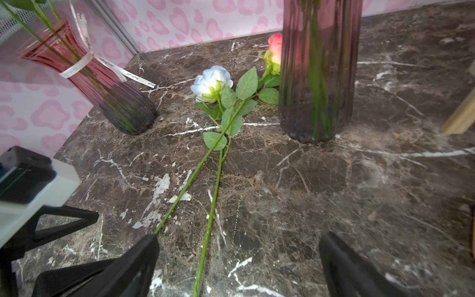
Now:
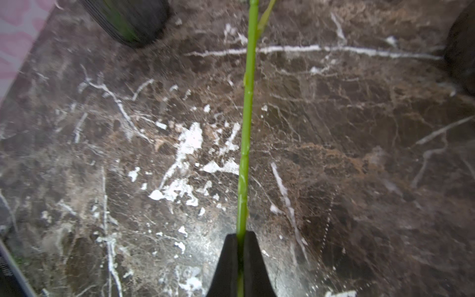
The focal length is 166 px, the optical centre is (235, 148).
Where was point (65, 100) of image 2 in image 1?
[83, 173]
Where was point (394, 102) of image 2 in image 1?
[266, 146]
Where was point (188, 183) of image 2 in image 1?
[158, 212]
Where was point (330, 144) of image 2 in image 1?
[237, 173]
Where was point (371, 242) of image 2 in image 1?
[258, 224]
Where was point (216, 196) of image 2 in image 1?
[175, 217]
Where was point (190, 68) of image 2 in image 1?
[166, 143]
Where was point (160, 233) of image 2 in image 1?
hidden
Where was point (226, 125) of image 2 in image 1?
[184, 172]
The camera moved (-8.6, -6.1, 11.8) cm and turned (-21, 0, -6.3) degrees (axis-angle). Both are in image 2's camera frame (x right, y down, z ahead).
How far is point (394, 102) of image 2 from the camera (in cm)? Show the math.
Match in image 1: (266, 146)
Lens distortion: small
Corrected for the turn = (266, 146) rotated by (21, 0, 6.3) degrees = (272, 86)
Shift in x = 272 - 394 = -122 px
Pixels from centre = 272 - 235 = 37 px
Depth = (focal length * move right - pixels from centre * move ahead) / shift = (166 * (-8.6) - 37 * 11.8) / (-122) = (-1427.6 - 436.6) / (-122) = -1864.2 / (-122) = 15.3 cm
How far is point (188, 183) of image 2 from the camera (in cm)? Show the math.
Match in image 1: (158, 212)
Lens distortion: small, but non-square pixels can throw off triangulation
Estimated depth ≈ 19.7 cm
